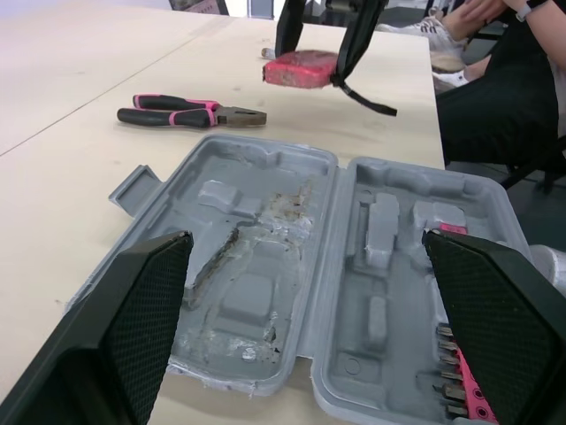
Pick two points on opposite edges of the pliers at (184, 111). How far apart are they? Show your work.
Physical size ≈ 15.4 cm
Opposite edges: (119, 109), (265, 114)
Apparent size = sqrt((265 - 119)^2 + (114 - 109)^2) = 146 px
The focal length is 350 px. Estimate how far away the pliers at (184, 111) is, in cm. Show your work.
Distance = focal length * physical size / apparent size = 350 * 15.4 / 146 = 36.9 cm
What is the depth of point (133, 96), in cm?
39.6
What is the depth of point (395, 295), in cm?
20.1
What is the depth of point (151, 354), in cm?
7.2
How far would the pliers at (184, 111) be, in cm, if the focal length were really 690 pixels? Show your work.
Distance = focal length * physical size / apparent size = 690 * 15.4 / 146 = 72.8 cm
